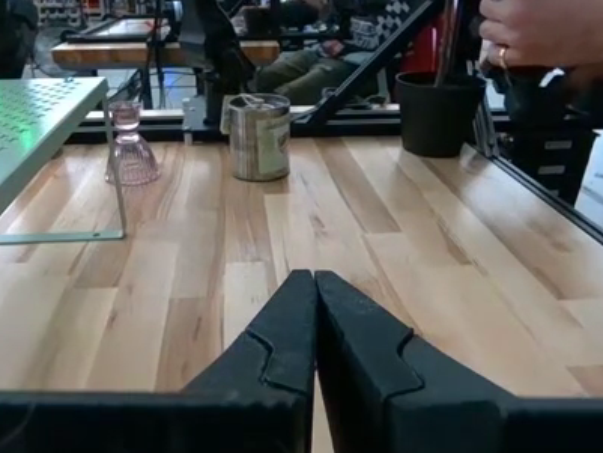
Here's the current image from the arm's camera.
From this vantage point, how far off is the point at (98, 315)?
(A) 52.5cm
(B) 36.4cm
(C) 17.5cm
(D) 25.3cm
B
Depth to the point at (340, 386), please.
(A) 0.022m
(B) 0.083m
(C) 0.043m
B
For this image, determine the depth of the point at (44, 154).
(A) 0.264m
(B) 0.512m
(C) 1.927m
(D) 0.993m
A
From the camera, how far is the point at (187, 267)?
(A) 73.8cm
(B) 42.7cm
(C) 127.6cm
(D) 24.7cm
B
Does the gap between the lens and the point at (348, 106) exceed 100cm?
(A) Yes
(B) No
B
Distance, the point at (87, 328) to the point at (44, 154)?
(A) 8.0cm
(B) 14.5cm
B
